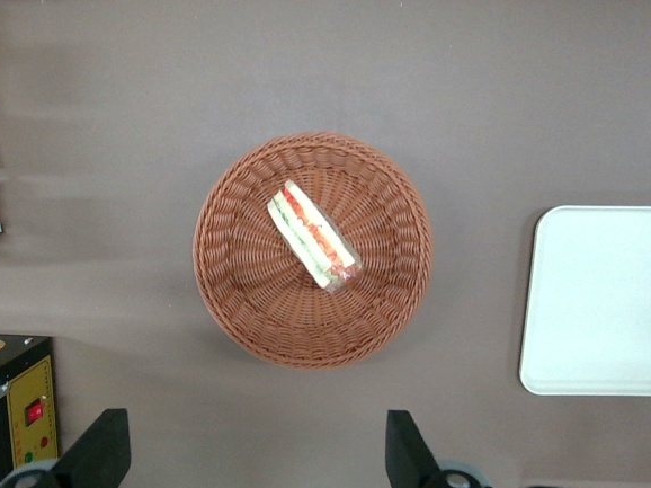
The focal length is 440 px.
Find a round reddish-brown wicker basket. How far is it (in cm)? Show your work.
Pixel: (235, 283)
Endpoints: (193, 250), (431, 250)
Apparent size = 431 - 193 = 238 px
True size ~ 29.3 cm
Distance = focal length * true size / apparent size = 440 * 29.3 / 238 = 54.2 cm
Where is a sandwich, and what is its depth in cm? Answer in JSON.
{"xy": [313, 236], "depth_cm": 49.1}
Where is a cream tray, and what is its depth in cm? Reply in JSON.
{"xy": [595, 298], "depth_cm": 59.6}
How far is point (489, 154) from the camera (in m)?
0.566
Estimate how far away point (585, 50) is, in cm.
54.0
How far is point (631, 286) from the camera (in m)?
0.593
